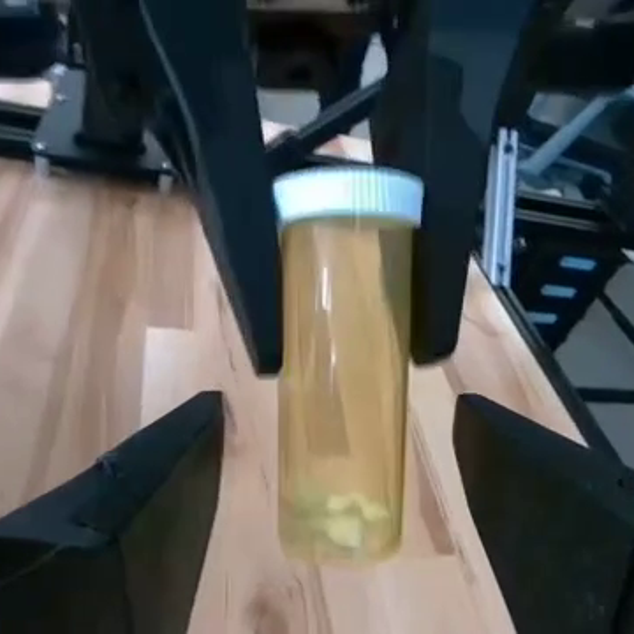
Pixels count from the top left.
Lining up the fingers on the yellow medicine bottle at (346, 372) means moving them 0.2 cm to the left and 1.6 cm up.
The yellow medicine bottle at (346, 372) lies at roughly 9.4 cm from the camera.
